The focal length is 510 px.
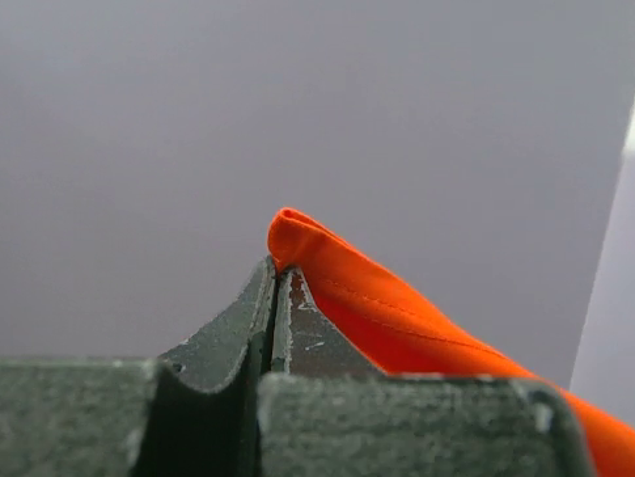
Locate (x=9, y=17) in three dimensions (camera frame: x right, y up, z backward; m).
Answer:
(-0.369, 0.264, -0.584)

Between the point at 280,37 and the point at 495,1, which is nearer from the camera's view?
the point at 280,37

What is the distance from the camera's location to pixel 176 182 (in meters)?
0.697

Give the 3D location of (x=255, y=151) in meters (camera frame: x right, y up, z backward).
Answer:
(-0.088, 0.125, -0.727)

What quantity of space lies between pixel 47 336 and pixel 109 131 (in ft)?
0.941

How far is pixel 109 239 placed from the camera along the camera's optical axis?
26.82 inches

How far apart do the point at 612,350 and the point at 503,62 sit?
0.574 meters

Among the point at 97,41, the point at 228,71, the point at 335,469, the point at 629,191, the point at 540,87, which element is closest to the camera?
the point at 335,469

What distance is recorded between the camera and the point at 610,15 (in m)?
0.899

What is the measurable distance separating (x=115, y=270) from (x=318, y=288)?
0.611 meters

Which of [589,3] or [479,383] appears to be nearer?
[479,383]

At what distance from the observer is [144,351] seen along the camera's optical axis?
0.732m

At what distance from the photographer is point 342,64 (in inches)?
29.35

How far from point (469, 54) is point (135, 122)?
1.736 ft

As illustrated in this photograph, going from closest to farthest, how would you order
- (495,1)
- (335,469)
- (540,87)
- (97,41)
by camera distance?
1. (335,469)
2. (97,41)
3. (495,1)
4. (540,87)

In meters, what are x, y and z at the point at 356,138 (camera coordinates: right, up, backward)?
(0.060, 0.153, -0.779)

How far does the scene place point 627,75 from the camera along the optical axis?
94.1cm

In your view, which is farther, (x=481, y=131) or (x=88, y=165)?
(x=481, y=131)

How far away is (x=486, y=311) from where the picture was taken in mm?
938

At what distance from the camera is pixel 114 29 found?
2.058 ft

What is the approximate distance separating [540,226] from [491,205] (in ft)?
0.391

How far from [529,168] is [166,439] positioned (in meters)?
0.957

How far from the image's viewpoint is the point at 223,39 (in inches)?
26.69
